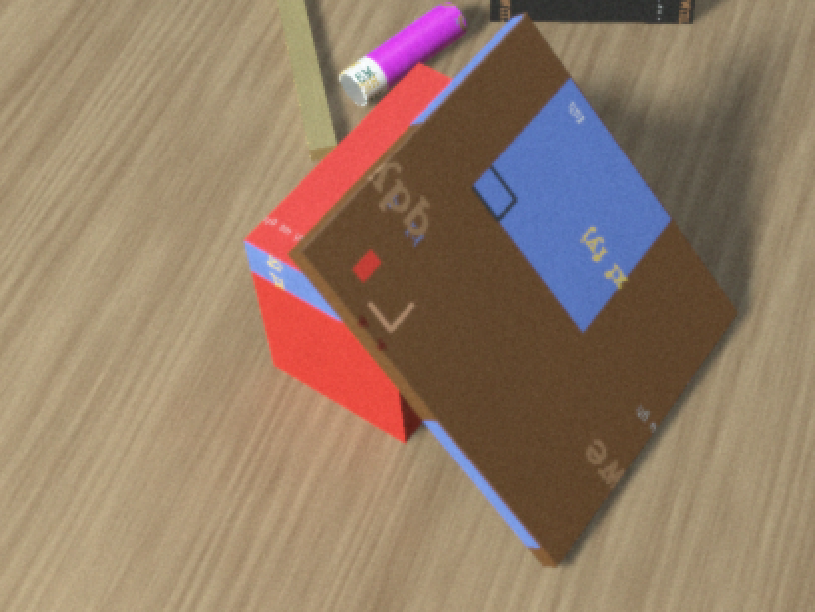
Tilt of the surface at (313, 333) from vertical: 0 deg
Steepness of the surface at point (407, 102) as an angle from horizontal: 0 deg
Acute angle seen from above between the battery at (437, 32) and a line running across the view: 43 deg
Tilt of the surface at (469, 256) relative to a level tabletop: 48 deg
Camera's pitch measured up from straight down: 36 deg
